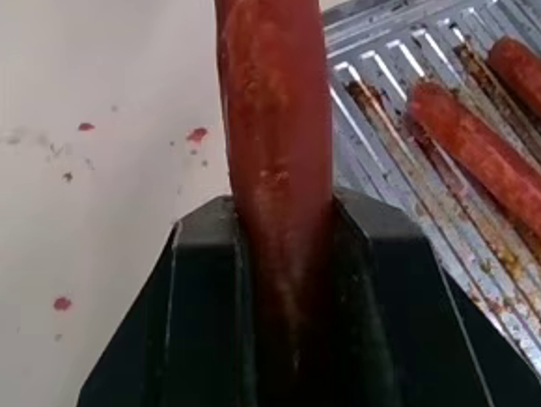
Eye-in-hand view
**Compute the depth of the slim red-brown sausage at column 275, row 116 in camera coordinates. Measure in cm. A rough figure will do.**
9

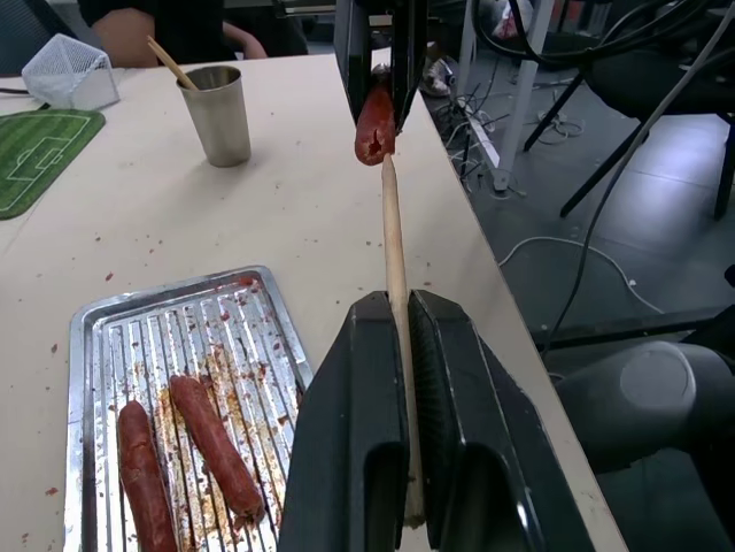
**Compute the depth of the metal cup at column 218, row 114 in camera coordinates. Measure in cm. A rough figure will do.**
45

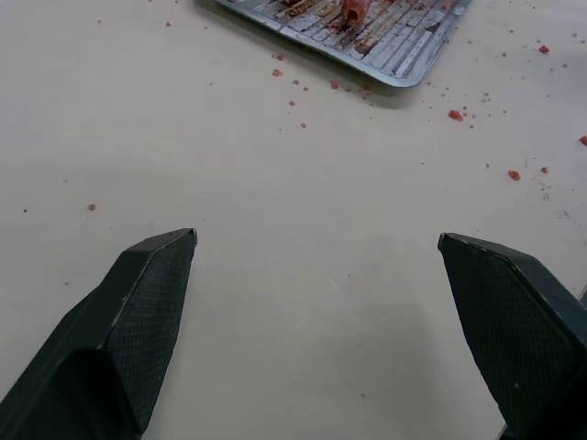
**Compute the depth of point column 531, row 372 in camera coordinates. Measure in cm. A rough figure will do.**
6

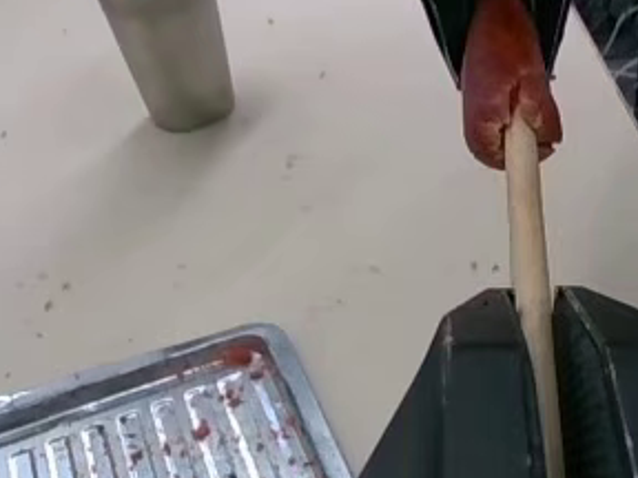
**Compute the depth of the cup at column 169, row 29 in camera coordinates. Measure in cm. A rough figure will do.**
47

